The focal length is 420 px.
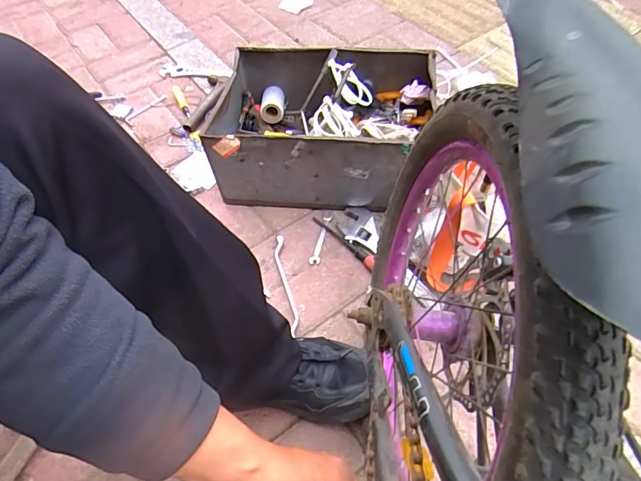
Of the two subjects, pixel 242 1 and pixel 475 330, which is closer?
pixel 475 330

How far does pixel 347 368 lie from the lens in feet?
1.79

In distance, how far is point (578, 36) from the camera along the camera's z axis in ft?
0.72

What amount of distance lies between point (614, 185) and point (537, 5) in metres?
0.17

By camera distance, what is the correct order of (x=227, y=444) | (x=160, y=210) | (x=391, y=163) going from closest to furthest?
(x=227, y=444) < (x=160, y=210) < (x=391, y=163)

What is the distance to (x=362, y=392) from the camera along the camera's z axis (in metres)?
0.52

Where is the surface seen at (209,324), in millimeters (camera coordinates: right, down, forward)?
(-111, 83, 416)

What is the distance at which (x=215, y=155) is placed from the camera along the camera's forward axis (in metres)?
0.73

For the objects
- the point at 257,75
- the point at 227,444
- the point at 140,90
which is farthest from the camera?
the point at 140,90

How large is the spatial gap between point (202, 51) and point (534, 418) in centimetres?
119.0

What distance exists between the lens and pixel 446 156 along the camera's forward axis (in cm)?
43.3

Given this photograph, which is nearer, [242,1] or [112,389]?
[112,389]

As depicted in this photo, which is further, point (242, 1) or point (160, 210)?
point (242, 1)

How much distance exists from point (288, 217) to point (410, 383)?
56.8 centimetres

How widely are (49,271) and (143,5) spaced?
51.77 inches

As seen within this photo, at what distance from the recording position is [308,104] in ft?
2.89

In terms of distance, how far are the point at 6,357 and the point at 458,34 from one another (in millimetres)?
1161

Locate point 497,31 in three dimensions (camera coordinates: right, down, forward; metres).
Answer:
(0.437, -0.518, 1.033)

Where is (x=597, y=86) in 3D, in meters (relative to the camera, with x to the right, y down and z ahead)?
(0.125, -0.070, 0.189)

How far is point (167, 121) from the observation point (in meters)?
1.00

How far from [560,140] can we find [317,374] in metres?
0.43

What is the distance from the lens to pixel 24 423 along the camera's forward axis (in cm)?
26.8

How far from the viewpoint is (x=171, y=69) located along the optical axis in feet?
3.58
